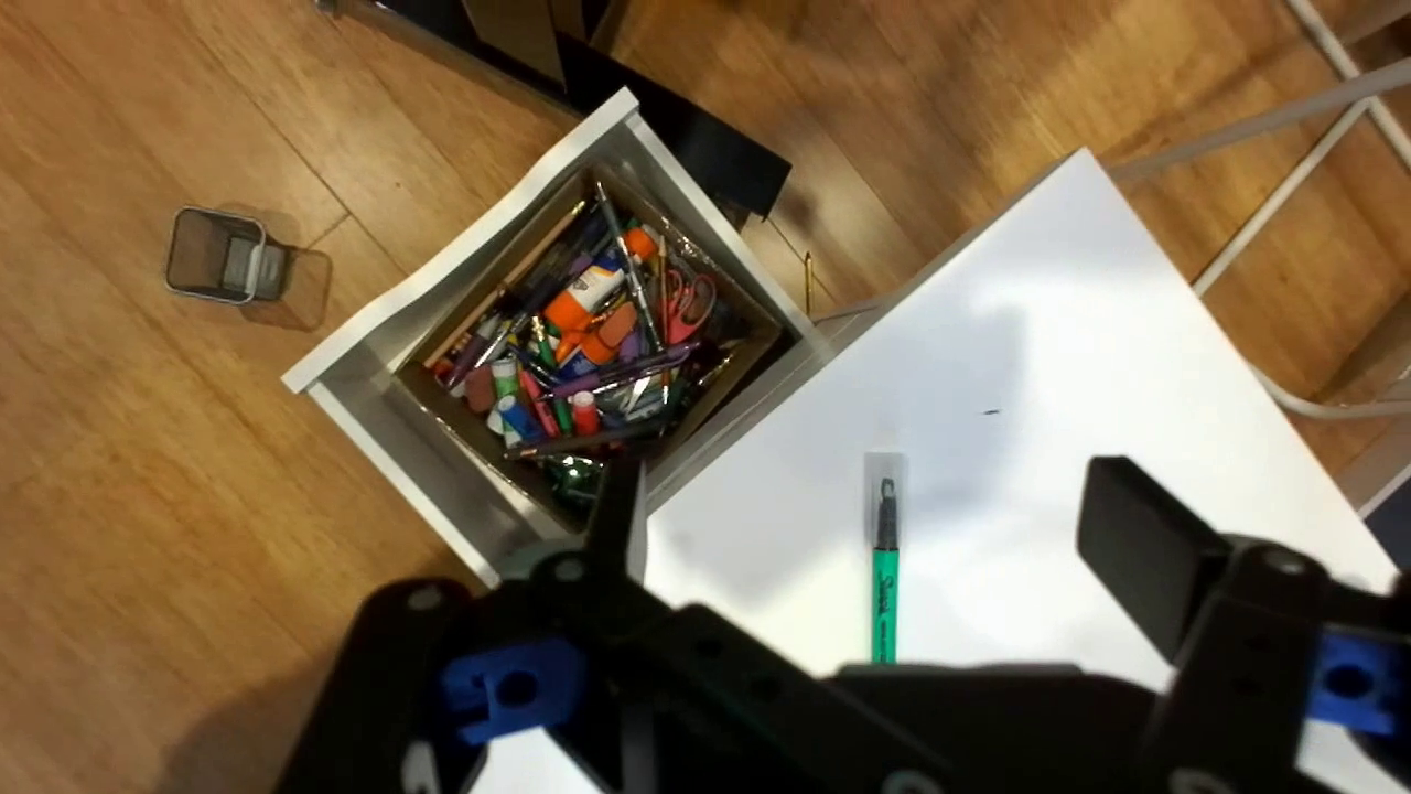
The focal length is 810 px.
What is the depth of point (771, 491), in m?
0.345
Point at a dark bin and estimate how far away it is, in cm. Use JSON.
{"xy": [200, 257], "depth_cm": 95.6}
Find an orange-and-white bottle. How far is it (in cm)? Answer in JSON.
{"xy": [583, 294], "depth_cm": 65.1}
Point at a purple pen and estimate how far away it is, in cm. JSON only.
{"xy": [618, 375], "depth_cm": 66.3}
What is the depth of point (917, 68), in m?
1.096
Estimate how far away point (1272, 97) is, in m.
1.154
